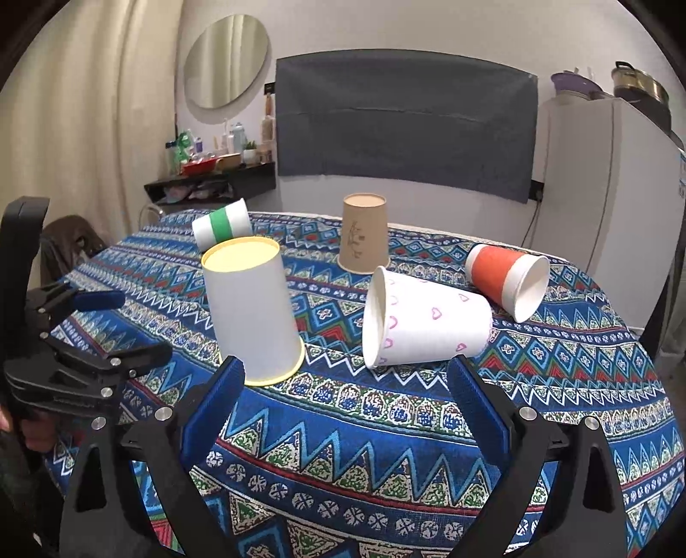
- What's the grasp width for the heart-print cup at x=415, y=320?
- Close to 5.9 cm.
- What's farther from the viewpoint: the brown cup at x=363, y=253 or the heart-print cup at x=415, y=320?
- The brown cup is further away.
